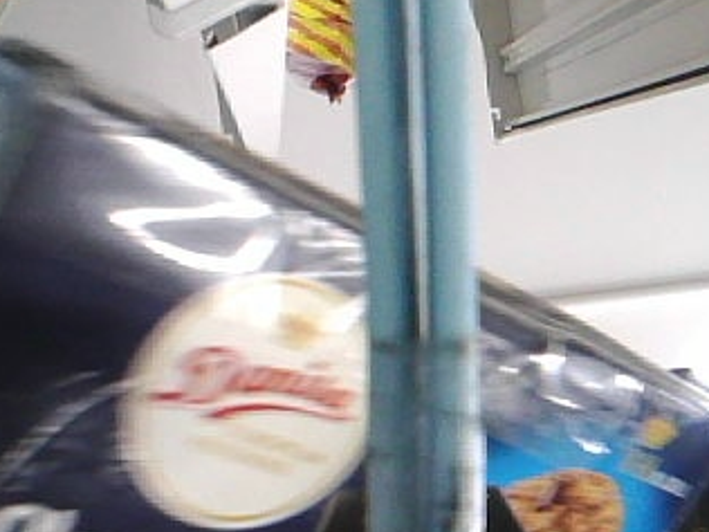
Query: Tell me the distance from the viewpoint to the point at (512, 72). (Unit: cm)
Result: That's 123.4 cm.
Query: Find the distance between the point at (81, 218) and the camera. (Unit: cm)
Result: Estimated at 15.6 cm.
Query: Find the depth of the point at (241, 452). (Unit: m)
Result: Somewhere near 0.177 m.
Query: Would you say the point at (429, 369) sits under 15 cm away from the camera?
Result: Yes
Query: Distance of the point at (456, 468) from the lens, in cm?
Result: Depth: 11.1 cm.
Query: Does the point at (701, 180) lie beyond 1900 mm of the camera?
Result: No
